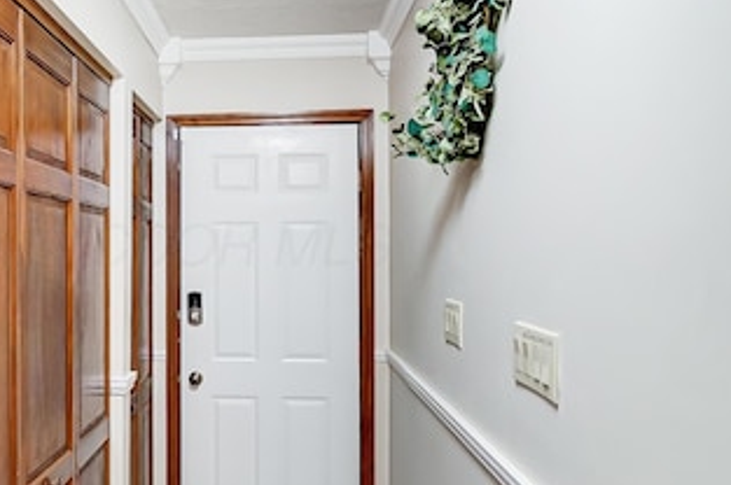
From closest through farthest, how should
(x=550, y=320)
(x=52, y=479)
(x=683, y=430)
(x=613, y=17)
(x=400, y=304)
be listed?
(x=683, y=430), (x=613, y=17), (x=550, y=320), (x=52, y=479), (x=400, y=304)

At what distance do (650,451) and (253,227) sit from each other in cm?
231

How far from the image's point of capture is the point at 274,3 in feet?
8.39

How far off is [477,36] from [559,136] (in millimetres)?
403

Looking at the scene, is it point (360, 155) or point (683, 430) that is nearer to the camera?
point (683, 430)

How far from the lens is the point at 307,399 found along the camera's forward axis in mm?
3061

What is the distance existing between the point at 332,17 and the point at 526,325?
186 cm

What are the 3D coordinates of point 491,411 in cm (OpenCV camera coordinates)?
(26, 37, 154)

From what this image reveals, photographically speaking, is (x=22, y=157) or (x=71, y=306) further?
(x=71, y=306)

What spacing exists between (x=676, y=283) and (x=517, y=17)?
689mm

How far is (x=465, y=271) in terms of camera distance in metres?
1.75

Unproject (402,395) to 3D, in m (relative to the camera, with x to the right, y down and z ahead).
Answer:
(0.12, 0.61, 2.74)

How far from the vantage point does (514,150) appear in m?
1.38

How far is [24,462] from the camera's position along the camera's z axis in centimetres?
141

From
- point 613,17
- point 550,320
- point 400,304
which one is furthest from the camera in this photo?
point 400,304

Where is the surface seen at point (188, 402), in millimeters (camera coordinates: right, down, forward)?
(-836, 745, 2997)

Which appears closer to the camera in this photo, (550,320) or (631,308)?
(631,308)

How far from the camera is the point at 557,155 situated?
1.19 metres

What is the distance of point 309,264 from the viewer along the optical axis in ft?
10.0

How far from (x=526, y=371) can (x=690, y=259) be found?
0.52 meters

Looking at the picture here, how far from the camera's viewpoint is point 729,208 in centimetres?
77

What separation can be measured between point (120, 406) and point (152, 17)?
4.99ft

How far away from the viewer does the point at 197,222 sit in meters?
3.00
